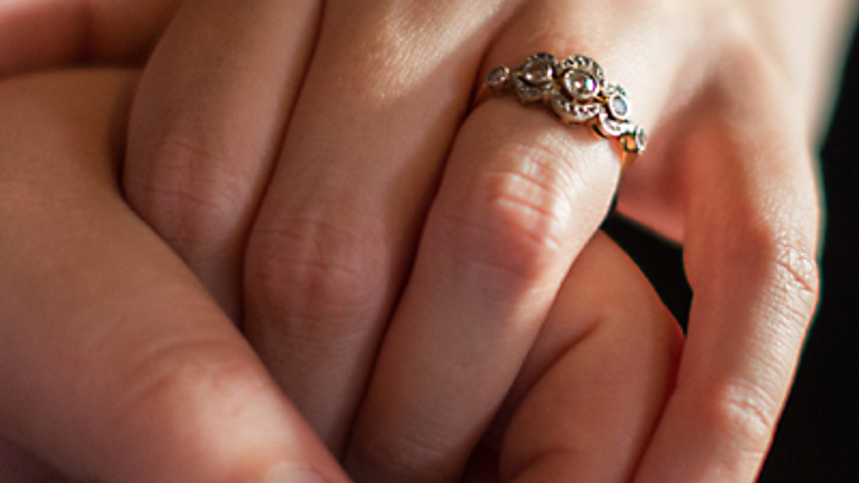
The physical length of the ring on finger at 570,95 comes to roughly 0.019m.
